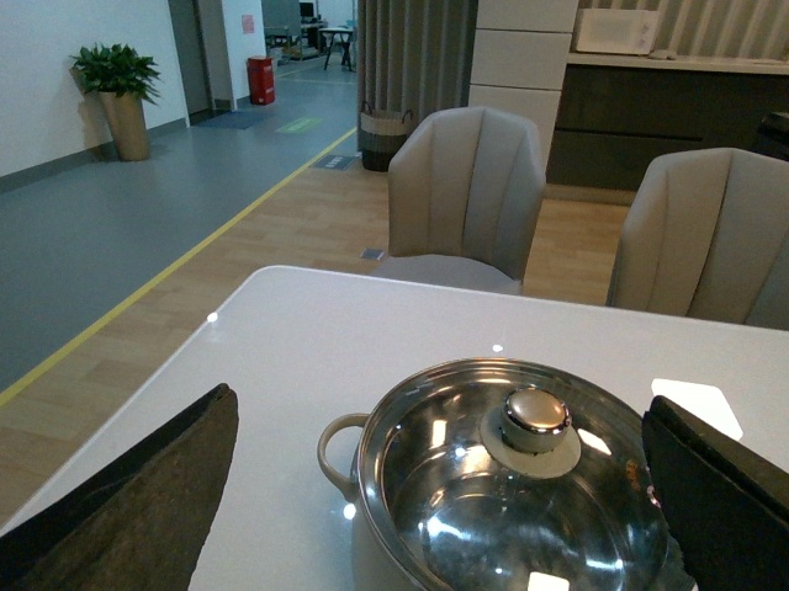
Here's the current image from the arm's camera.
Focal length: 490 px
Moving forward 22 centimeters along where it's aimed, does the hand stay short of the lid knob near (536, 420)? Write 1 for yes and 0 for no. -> 0
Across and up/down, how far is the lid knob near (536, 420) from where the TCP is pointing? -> right: 8.9 centimeters / down: 16.9 centimeters
